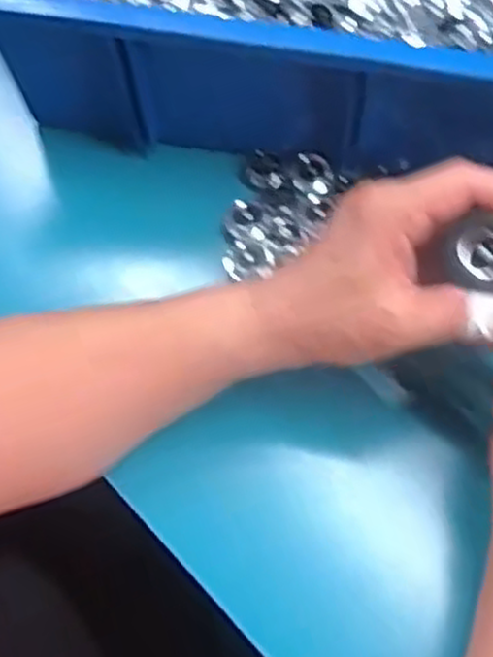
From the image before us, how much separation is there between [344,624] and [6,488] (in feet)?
0.555

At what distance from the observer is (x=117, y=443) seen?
0.381 metres

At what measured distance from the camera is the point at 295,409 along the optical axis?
0.408 metres

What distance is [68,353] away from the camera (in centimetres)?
36.1

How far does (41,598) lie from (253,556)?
225 mm

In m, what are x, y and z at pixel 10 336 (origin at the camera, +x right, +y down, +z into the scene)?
(-0.106, 0.003, 0.369)

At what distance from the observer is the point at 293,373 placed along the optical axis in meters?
0.408

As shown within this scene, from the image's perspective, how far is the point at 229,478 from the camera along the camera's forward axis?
0.403 m

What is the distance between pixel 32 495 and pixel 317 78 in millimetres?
249

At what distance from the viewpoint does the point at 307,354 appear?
354mm

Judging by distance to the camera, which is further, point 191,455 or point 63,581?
point 63,581

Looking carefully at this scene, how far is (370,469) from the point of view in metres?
0.400

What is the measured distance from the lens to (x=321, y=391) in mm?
408

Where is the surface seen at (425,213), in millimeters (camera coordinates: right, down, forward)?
(78, -51, 329)

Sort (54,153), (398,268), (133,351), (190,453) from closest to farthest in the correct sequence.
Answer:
(398,268), (133,351), (190,453), (54,153)

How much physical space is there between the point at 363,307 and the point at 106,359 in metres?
0.119

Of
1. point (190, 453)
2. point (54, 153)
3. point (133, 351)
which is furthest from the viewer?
point (54, 153)

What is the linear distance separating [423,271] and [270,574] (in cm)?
16.6

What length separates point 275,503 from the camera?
40.0cm

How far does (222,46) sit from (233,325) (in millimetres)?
146

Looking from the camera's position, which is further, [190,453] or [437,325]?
[190,453]

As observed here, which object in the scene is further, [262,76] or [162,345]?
[262,76]

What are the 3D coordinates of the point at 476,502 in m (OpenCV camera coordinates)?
(0.116, 0.087, 0.383)
